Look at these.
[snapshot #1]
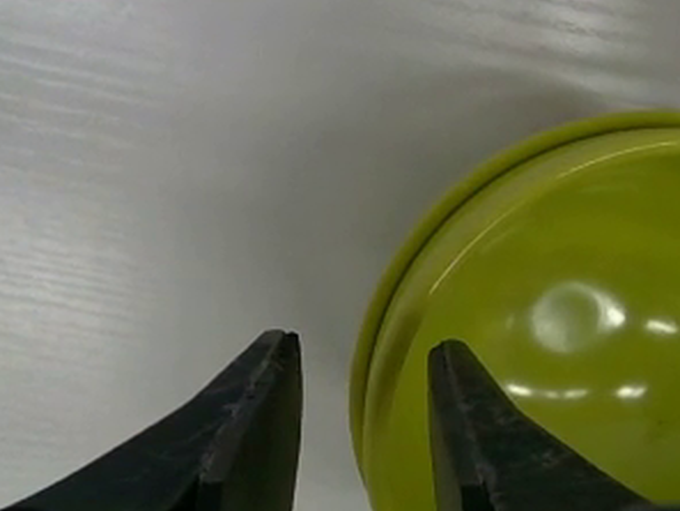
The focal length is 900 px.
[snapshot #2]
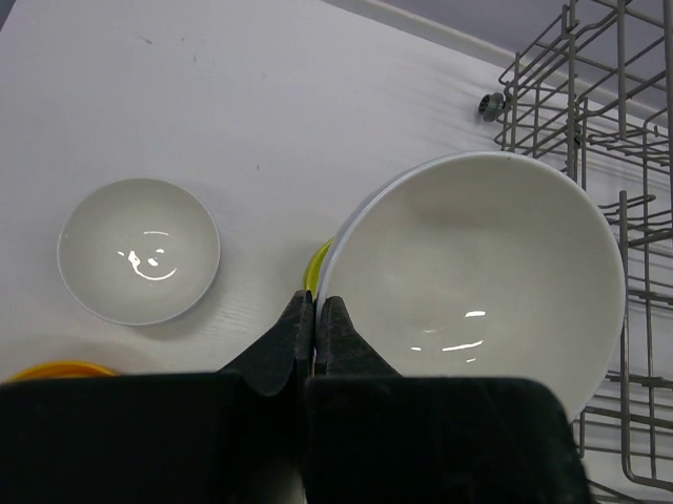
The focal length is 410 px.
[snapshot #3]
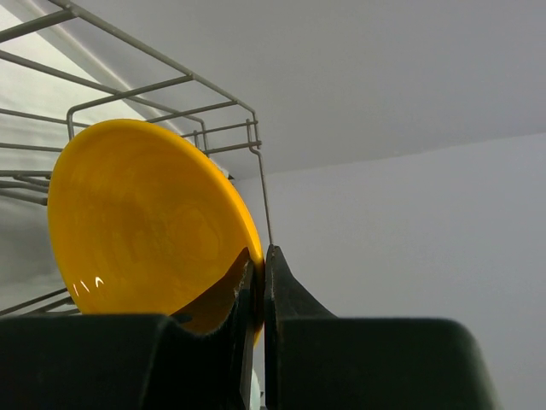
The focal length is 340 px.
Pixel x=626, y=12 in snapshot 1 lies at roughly 8.1 in from the camera.
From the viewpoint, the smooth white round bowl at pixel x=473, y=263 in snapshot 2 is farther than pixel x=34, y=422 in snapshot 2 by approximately 6.3 in.
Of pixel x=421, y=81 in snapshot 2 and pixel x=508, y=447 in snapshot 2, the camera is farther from pixel x=421, y=81 in snapshot 2.
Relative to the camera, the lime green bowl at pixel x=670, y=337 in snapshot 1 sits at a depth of 7.9 in.
